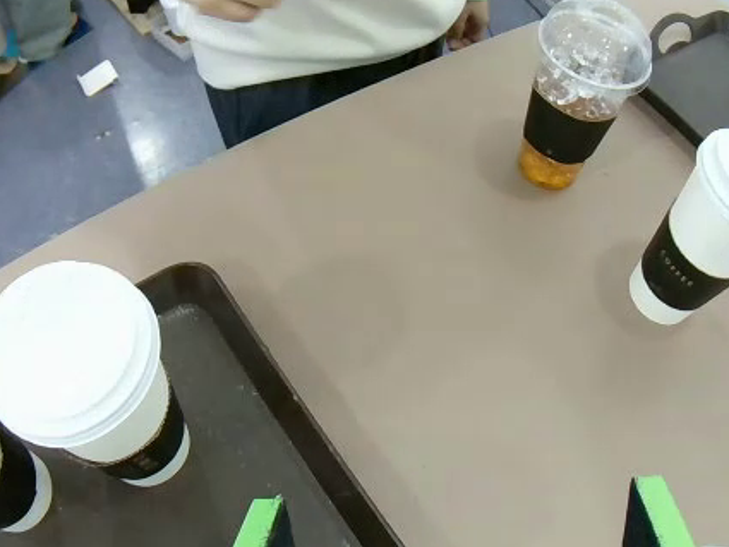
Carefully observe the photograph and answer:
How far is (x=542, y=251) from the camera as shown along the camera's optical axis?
1.672ft

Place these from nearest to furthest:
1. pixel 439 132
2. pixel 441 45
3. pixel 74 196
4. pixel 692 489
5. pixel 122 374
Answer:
pixel 122 374 → pixel 692 489 → pixel 439 132 → pixel 441 45 → pixel 74 196

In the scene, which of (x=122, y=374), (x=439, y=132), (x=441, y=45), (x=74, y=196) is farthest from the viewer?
(x=74, y=196)

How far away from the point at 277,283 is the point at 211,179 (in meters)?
0.121

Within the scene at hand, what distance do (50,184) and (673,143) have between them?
5.105 ft

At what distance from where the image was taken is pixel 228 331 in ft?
1.459

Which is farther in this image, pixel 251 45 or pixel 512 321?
pixel 251 45

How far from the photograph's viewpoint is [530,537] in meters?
0.391

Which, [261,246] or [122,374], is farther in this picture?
[261,246]

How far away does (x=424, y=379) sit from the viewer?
0.446 metres

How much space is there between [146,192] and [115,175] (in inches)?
47.46

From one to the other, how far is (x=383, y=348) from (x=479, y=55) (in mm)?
355

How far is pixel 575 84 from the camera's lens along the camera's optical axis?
41.7 centimetres

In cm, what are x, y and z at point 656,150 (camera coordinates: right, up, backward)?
(29.7, 13.0, -58.2)

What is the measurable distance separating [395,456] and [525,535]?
0.107 meters

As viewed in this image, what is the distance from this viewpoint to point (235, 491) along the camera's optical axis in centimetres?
39.4

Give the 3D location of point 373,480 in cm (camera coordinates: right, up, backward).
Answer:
(0.6, -14.1, -40.7)

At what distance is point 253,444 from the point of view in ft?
1.349

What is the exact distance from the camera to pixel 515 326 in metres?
0.472

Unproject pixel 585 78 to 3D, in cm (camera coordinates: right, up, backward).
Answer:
(15.6, 14.0, -40.9)

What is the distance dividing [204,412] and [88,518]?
114mm

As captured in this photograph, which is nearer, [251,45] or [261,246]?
[261,246]

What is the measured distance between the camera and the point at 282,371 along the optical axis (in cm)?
41.4
